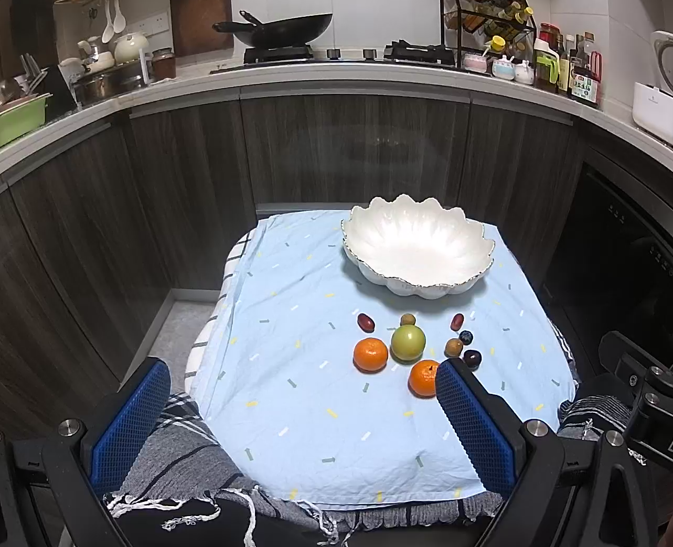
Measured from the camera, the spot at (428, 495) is 11.9 inches away.
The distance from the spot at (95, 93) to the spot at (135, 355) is 43.6 inches.
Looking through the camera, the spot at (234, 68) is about 28.4 inches away.
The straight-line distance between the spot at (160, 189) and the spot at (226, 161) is 9.9 inches.
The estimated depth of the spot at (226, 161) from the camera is 32.3 inches.
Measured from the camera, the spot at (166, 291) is 42.8 inches away.
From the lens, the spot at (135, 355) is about 34.2 inches away.
